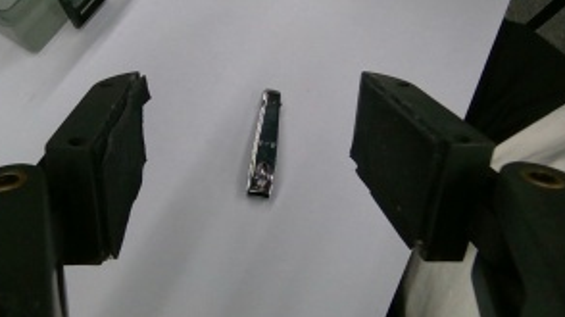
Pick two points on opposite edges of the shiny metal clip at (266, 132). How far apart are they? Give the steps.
True size ≈ 5.4 cm
Endpoints: (258, 194), (273, 91)
Size in the image = √((273 − 258)² + (194 − 91)²) = 104 px
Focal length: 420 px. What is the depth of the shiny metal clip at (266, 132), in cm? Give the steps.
Depth = focal length × true size ÷ size in the image = 420 × 5.4 ÷ 104 = 21.8 cm
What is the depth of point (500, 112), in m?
0.34
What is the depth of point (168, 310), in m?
0.18
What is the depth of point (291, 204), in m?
0.20
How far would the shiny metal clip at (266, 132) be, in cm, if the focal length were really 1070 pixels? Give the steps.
Depth = focal length × true size ÷ size in the image = 1070 × 5.4 ÷ 104 = 55.6 cm
